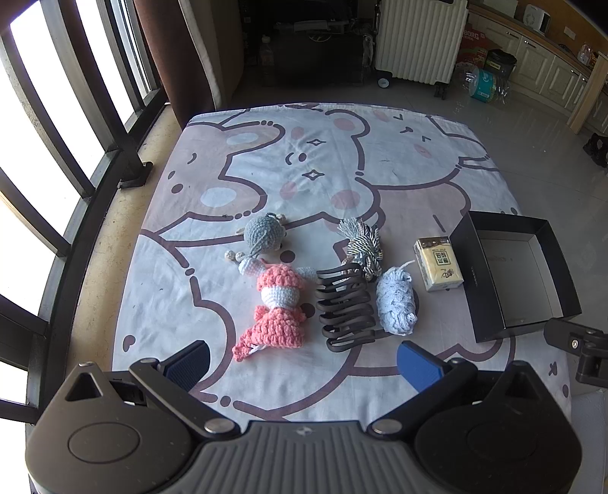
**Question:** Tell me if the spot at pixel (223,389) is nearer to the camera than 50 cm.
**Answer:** Yep.

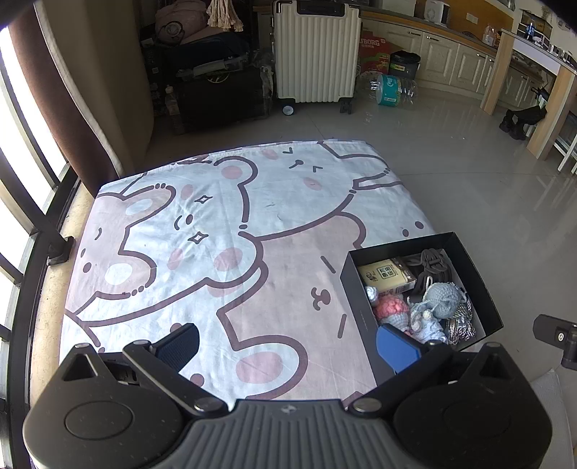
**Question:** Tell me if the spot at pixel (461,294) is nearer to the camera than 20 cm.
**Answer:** Nope.

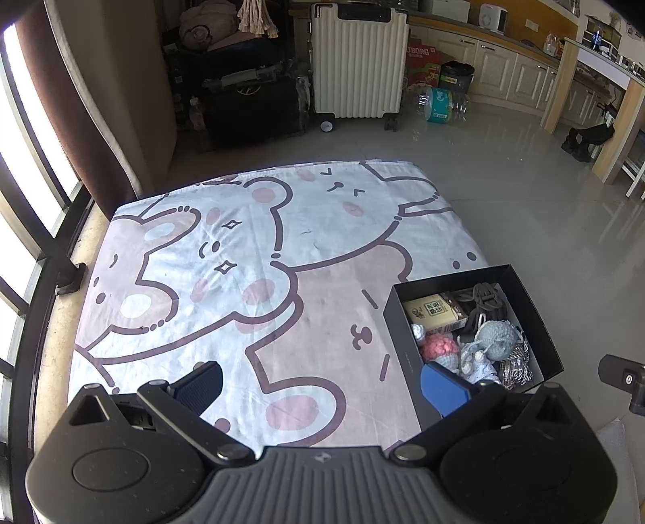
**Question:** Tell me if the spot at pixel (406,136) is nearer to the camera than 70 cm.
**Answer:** Nope.

